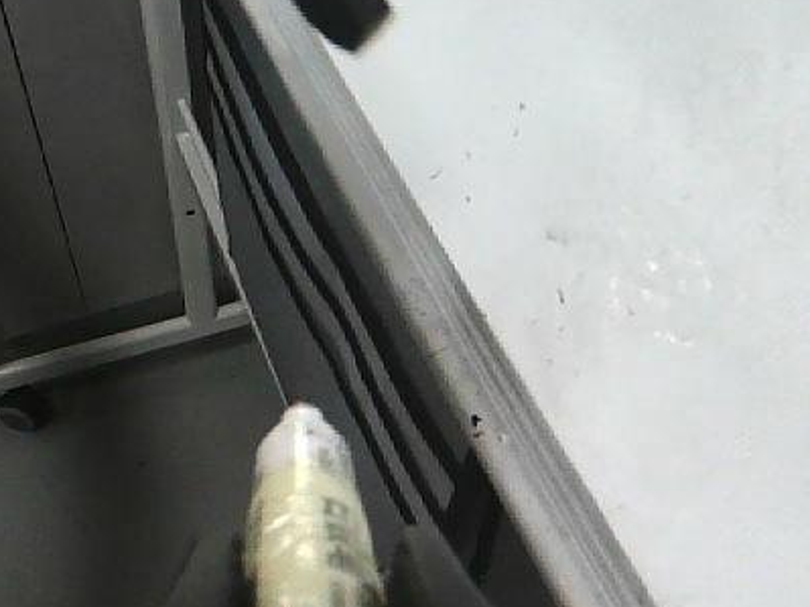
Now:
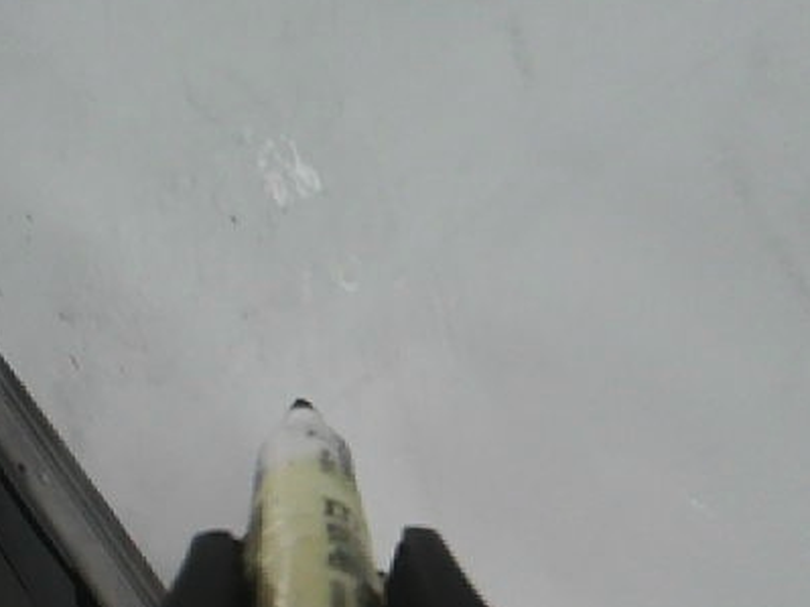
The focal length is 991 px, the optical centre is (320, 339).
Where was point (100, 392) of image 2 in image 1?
[597, 339]
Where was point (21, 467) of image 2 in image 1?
[474, 417]
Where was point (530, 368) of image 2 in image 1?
out of view
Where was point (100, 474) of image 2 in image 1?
[583, 444]
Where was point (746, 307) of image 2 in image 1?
out of view
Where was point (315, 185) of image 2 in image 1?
out of view
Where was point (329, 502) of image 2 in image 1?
moved
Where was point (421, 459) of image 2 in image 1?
out of view
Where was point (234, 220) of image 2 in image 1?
out of view
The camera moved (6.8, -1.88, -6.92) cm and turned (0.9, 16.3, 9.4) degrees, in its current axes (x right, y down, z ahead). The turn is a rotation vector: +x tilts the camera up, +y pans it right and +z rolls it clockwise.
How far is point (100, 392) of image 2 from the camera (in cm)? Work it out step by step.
In image 1: (597, 339)
Lens distortion: small
With the camera's turn undone = (597, 339) rotated by (-0.9, -16.3, -9.4) degrees = (307, 333)
Parallax in x = 307 - 100 = 207 px
Pixels from centre = 307 - 320 = -13 px
Depth = (focal length * move right - pixels from centre * move ahead) / parallax = (991 * 6.8 - (-13) * (-6.92)) / 207 = (6738.8 - 89.96) / 207 = 6648.84 / 207 = 32.1 cm
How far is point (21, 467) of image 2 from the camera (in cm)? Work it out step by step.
In image 1: (474, 417)
Lens distortion: small
With the camera's turn undone = (474, 417) rotated by (-0.9, -16.3, -9.4) degrees = (203, 429)
Parallax in x = 203 - 21 = 182 px
Pixels from centre = 203 - 320 = -117 px
Depth = (focal length * move right - pixels from centre * move ahead) / parallax = (991 * 6.8 - (-117) * (-6.92)) / 182 = (6738.8 - 809.64) / 182 = 5929.16 / 182 = 32.6 cm
